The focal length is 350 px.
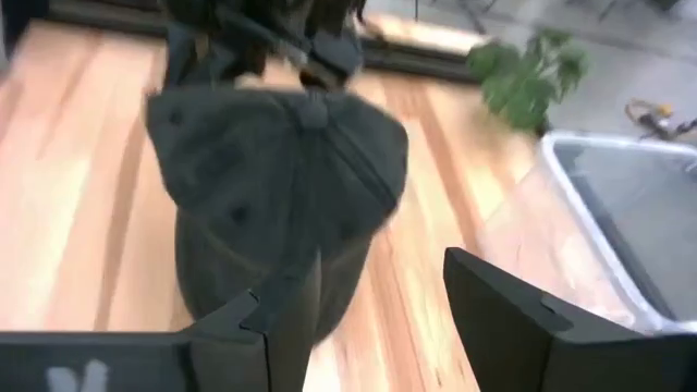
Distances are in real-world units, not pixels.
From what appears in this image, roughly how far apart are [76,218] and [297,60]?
0.807ft

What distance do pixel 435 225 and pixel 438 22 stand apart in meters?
2.68

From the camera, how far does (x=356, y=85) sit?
0.53m

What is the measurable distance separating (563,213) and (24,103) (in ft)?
1.74

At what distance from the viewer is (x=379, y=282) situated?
1.177 feet

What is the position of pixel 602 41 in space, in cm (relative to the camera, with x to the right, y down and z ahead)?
(243.5, -149.6, 335.5)

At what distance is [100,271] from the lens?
0.955 ft

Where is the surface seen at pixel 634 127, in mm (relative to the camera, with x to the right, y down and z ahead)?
(2118, -519, 2595)

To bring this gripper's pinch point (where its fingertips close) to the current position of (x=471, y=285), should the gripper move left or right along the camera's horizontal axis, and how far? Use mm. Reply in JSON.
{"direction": "right", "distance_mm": 19}

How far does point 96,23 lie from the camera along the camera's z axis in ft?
1.44

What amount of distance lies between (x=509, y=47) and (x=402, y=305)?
16.82 inches

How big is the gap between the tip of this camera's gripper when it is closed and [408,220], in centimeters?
31.2

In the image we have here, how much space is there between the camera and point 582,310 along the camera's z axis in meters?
0.07

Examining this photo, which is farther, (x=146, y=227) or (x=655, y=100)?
(x=655, y=100)

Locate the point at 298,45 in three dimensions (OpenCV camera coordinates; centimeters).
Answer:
(-3.3, -9.9, 22.9)

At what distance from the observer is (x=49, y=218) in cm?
30.3

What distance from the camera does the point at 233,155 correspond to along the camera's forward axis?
16.4cm

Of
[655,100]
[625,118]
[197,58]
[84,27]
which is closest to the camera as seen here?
[197,58]

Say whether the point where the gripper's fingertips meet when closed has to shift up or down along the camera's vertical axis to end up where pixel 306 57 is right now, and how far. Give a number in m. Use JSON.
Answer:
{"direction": "up", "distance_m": 0.111}

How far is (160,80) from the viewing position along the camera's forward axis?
0.43 metres

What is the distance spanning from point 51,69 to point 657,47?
5004mm

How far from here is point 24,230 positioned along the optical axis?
29.2 centimetres

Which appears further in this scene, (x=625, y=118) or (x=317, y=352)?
(x=625, y=118)

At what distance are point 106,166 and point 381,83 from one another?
389 mm

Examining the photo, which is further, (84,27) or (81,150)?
(84,27)

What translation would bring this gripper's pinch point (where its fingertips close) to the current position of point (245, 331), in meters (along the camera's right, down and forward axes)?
(-0.028, 0.004, -0.051)

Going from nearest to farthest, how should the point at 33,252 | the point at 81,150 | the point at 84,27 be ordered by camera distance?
the point at 33,252, the point at 81,150, the point at 84,27
